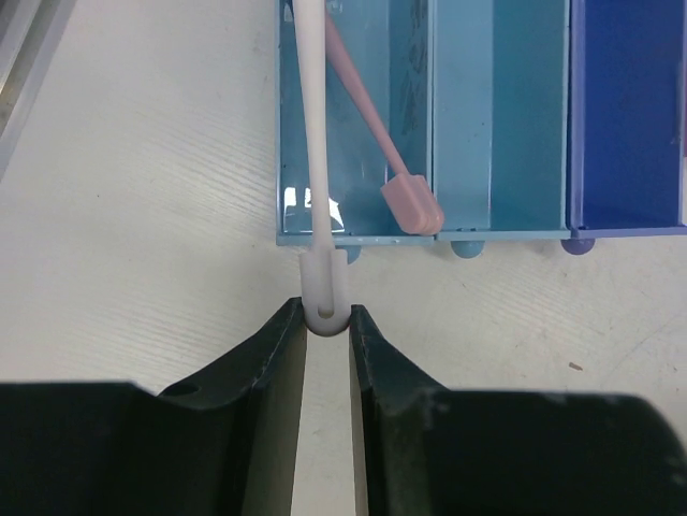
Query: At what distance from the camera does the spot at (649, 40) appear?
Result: 9.7 inches
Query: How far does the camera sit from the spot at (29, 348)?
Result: 9.5 inches
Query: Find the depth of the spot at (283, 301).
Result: 10.5 inches
